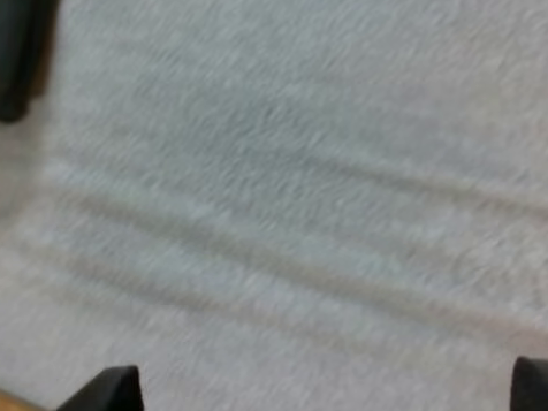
From where the picture was taken, point (x=314, y=324) is about 41.0 cm away.
Between point (x=144, y=170) and point (x=480, y=297), the one lying at greater depth is point (x=144, y=170).
From the viewpoint of this photo, point (x=162, y=83) is 49.5 cm away.
Seen from the camera, point (x=58, y=150) lies at a depth of 52.6 cm.
The range from the camera to point (x=0, y=403) is 47.3 cm.
